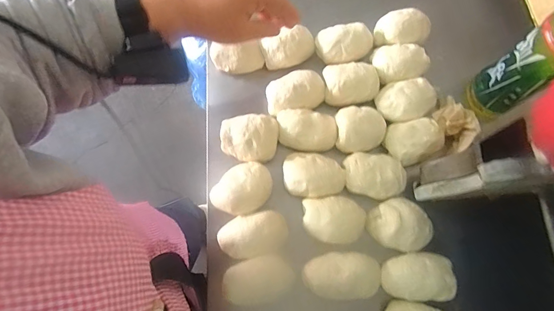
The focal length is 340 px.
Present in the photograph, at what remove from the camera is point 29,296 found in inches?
6.10

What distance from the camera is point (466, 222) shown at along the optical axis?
1.929 feet

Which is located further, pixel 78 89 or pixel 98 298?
pixel 78 89

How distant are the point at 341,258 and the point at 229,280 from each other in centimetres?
14.0

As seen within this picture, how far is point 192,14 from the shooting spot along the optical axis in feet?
1.154

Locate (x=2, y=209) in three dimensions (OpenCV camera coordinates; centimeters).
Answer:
(-12.9, 2.5, 16.1)

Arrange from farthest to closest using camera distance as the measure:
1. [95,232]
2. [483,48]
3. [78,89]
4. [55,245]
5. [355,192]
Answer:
1. [483,48]
2. [355,192]
3. [78,89]
4. [95,232]
5. [55,245]

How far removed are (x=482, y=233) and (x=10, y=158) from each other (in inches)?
24.79

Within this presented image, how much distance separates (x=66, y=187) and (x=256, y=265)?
26.6cm

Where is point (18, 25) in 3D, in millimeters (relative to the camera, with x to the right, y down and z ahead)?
(-219, -110, 289)

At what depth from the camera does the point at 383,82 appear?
485mm

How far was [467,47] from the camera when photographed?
0.513m

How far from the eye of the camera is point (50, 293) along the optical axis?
0.537 feet

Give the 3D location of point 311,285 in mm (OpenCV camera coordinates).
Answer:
(41, 156, 408)

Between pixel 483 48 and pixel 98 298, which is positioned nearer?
pixel 98 298

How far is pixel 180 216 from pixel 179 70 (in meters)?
0.592

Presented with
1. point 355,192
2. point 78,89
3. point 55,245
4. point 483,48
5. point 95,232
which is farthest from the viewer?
point 483,48

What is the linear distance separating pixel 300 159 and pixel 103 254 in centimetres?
28.5

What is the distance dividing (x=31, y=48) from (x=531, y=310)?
0.662 m

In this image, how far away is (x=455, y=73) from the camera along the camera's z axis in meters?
0.513

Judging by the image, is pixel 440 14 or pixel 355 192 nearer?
pixel 355 192

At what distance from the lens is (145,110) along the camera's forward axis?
135.7 centimetres

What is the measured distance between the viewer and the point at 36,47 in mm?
297
